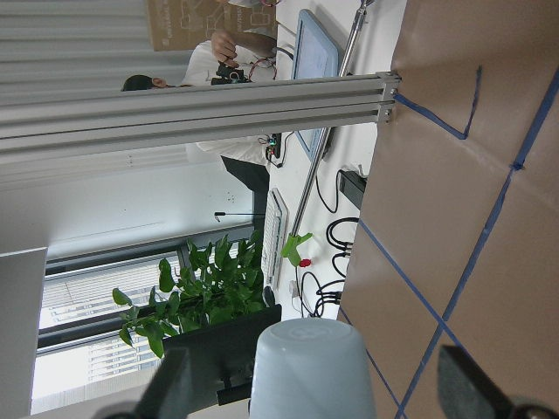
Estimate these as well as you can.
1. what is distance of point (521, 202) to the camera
40.9 centimetres.
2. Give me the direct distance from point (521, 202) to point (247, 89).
32.5 centimetres.
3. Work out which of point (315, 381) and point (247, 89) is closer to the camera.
Point (315, 381).
